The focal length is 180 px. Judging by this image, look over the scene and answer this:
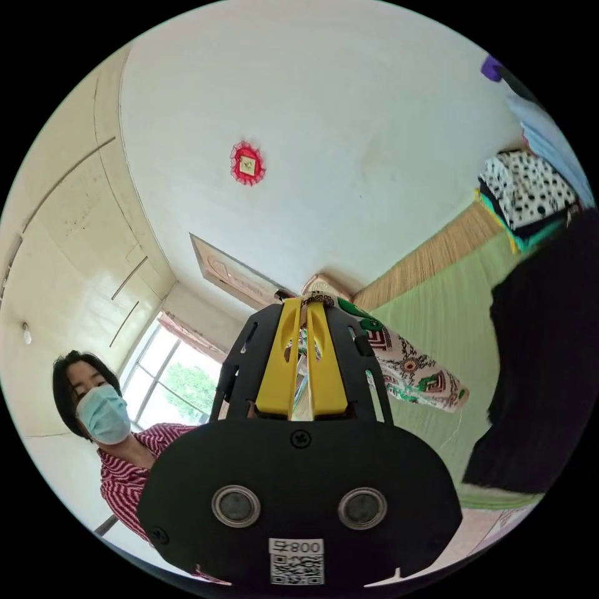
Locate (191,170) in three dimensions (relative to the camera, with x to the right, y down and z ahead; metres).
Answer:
(-0.973, -1.172, 1.096)

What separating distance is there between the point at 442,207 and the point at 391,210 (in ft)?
0.999

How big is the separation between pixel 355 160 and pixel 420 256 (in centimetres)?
64.8

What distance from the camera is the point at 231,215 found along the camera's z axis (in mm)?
1413

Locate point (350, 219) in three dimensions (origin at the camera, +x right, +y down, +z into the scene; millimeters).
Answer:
(311, -548, 1045)

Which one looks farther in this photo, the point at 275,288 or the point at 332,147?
the point at 275,288

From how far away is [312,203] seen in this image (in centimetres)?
105.9

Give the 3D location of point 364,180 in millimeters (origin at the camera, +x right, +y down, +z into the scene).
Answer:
(343, -687, 804)

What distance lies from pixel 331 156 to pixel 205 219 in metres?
1.432

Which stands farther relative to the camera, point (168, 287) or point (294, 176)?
point (168, 287)

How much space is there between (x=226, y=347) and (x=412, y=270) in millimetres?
3761

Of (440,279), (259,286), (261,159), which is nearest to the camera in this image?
(440,279)

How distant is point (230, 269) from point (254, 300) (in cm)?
78.0

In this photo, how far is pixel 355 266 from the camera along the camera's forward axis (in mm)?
1332

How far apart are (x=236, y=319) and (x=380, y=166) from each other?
12.640 ft

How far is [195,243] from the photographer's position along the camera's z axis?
6.697 feet

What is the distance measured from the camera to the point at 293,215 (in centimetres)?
119.3

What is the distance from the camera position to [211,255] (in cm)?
216.9

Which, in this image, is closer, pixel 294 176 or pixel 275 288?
pixel 294 176

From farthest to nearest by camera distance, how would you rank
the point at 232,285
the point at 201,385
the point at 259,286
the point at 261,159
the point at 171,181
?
the point at 201,385 → the point at 232,285 → the point at 259,286 → the point at 171,181 → the point at 261,159

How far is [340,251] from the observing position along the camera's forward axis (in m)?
1.279

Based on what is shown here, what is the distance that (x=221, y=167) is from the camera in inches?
40.23

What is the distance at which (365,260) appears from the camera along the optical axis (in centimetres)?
124.5
